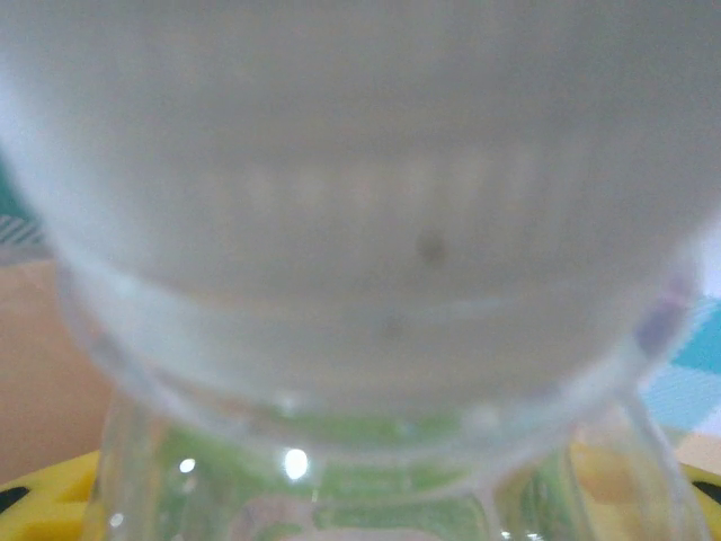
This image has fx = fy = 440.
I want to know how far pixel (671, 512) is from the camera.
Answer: 60 mm
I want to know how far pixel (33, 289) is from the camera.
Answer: 305 mm
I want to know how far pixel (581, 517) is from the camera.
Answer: 55 mm
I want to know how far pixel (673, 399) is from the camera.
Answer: 481 mm
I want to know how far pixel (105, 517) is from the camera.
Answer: 56 mm
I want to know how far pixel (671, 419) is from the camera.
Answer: 498 mm
